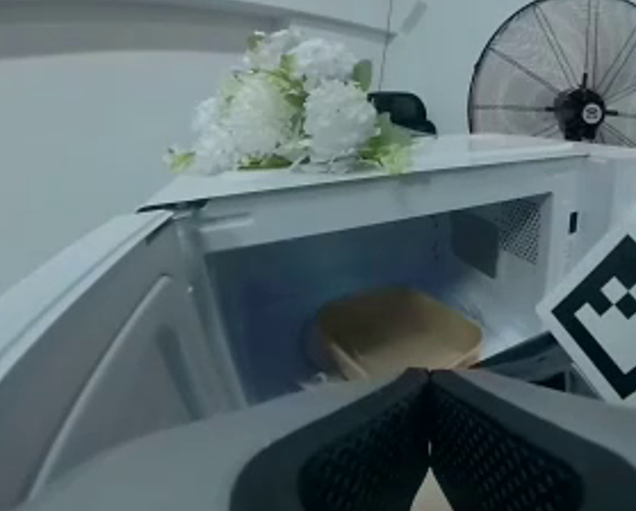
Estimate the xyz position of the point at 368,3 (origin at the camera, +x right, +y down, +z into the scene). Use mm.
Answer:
(181, -1235, 1425)

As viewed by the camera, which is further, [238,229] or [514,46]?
[514,46]

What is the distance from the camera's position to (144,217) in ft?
0.566

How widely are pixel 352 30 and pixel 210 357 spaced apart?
169.6cm

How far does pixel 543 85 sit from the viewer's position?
842 mm

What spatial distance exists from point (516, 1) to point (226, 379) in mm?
1795

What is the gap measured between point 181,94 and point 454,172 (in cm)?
124.5

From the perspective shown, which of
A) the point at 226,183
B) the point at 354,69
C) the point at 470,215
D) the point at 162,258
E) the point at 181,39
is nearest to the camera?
the point at 162,258

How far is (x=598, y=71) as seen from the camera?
0.745 m

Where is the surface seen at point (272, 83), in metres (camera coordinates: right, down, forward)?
(-0.035, -0.112, 0.216)

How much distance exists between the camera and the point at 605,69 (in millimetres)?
727

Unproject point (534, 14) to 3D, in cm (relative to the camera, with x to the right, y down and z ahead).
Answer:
(61.4, -72.8, 73.5)

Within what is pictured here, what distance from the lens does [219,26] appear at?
3.864 feet

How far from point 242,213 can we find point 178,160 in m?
0.127

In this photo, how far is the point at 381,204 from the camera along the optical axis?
22.1 cm

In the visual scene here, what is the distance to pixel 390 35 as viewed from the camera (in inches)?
62.86

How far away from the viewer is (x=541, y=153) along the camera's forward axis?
230 millimetres

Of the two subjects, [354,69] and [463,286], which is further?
[463,286]

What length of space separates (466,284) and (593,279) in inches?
12.71

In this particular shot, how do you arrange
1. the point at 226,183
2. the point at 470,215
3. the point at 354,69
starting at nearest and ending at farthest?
the point at 354,69
the point at 226,183
the point at 470,215

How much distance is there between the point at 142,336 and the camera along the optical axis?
0.454 ft

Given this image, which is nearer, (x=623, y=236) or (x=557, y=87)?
(x=623, y=236)

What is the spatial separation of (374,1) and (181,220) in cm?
180.1
